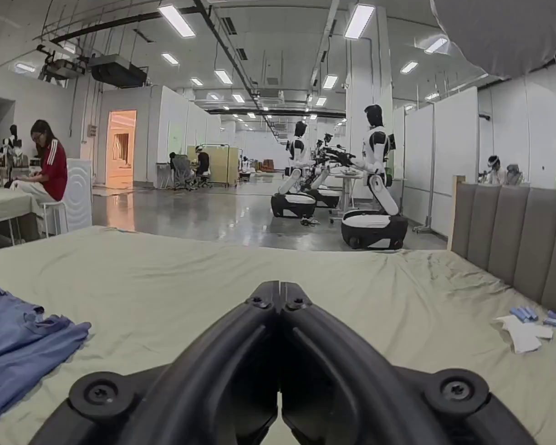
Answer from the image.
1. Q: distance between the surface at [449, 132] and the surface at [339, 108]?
19.9 ft
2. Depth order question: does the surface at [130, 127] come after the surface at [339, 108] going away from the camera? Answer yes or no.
no
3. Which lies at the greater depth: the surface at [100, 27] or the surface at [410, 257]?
the surface at [100, 27]
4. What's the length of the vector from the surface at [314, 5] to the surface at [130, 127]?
21.5 ft
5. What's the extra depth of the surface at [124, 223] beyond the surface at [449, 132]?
2.3 ft
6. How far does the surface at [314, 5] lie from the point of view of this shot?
16.5 ft
